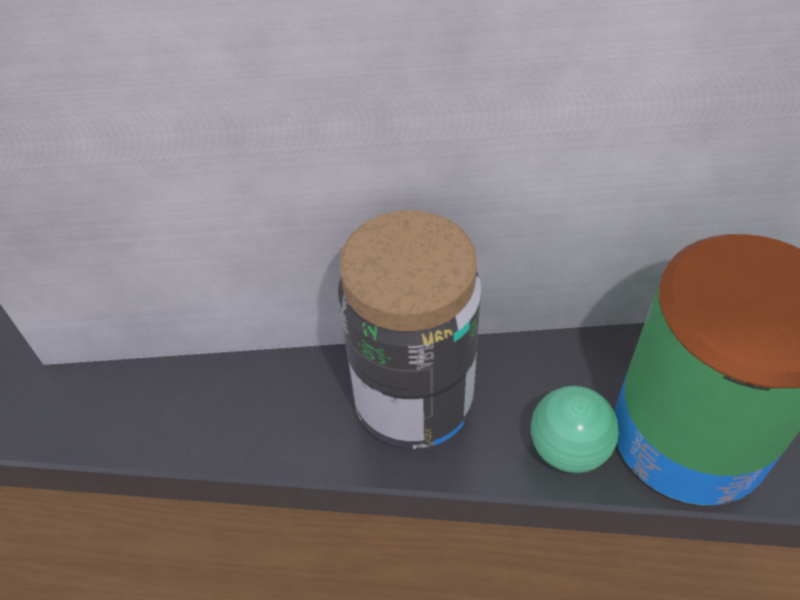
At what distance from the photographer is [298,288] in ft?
1.271

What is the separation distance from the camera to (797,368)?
0.279 m

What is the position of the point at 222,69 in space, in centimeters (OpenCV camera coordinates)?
(-6.5, -8.4, 28.6)

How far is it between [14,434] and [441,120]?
268 millimetres

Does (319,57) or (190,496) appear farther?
(190,496)

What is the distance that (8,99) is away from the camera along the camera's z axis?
0.291 m

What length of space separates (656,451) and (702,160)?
12.7 centimetres

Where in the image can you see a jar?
(410, 325)

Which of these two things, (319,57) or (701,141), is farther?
(701,141)

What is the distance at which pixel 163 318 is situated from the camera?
0.399 metres

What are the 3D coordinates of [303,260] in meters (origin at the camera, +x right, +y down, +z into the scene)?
(-0.045, -0.019, 0.371)

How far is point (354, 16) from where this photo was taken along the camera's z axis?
0.273 metres

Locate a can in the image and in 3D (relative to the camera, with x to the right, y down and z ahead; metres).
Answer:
(715, 371), at (0.114, 0.026, 0.285)

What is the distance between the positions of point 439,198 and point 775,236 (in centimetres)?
16.7

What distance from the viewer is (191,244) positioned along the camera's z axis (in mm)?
358

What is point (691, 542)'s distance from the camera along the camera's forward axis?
1312 millimetres

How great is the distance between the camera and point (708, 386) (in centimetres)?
29.3

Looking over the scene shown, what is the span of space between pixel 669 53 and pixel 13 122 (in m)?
0.248

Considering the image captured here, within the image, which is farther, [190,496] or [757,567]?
[757,567]
